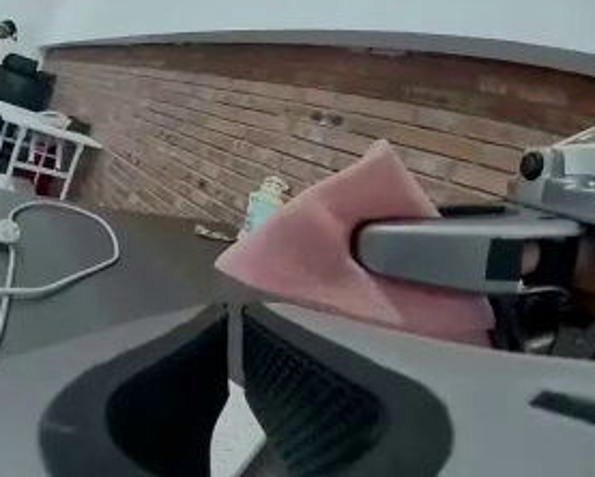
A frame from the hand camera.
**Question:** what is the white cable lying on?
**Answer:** it's lying on the dark grey table.

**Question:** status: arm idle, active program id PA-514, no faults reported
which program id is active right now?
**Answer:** PA-514

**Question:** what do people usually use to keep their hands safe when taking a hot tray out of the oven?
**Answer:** oven mitts

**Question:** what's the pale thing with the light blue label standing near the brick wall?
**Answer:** it looks like a bottle.

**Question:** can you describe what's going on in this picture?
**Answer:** a robot gripper on the right is holding a folded pink cloth above a dark grey table, with another gripper's dark fingers at the bottom of the view. a white cable lies on the left side of the table and a bottle stands toward the back. behind it all is a brick wall, with some white railing-like furniture off to the left.

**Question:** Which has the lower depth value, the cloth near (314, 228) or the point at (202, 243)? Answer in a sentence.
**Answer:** That's the cloth near (314, 228).

